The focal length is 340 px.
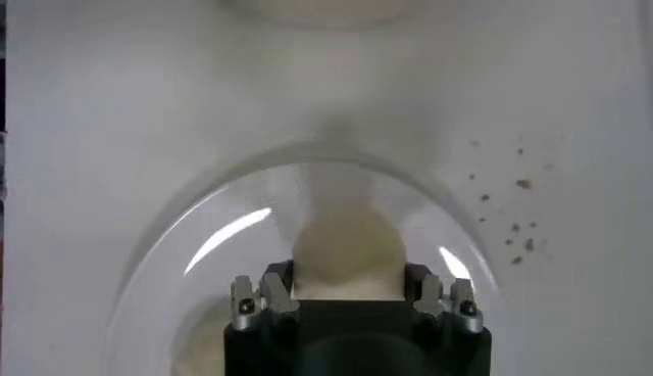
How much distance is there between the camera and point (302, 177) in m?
0.271

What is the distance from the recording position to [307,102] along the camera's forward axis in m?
0.304

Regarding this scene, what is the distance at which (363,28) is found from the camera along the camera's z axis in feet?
1.035

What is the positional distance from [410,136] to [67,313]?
0.324 m

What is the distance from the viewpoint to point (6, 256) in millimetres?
270

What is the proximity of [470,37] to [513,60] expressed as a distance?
0.048 metres

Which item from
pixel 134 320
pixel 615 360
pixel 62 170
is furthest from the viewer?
pixel 615 360

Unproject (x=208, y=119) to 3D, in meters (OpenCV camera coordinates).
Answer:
(-0.106, -0.063, 0.294)

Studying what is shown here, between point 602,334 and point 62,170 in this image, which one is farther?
point 602,334

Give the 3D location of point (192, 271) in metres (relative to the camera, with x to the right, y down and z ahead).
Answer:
(-0.109, 0.062, 0.266)

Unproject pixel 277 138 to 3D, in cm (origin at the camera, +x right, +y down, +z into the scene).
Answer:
(-4.7, -4.7, 29.9)

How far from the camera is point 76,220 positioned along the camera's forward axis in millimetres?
277

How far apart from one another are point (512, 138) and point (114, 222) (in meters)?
0.364

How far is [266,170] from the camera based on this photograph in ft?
0.874

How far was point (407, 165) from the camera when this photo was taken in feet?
1.013

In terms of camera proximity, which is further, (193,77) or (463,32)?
(463,32)

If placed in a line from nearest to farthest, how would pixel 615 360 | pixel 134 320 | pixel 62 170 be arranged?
pixel 134 320 < pixel 62 170 < pixel 615 360

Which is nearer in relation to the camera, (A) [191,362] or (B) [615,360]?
(A) [191,362]

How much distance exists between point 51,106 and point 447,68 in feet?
1.153

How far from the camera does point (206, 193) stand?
0.288 meters

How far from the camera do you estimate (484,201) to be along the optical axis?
313mm

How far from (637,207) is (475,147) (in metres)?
0.174

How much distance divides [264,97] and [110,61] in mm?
136
